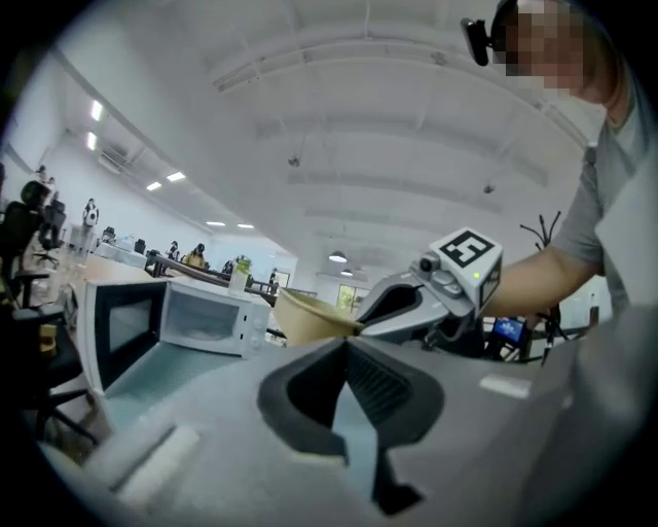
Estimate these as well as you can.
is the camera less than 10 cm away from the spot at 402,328 No
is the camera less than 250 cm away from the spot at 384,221 No
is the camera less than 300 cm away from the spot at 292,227 No
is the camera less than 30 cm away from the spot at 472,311 Yes
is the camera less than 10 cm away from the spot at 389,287 No
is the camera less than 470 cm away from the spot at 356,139 Yes
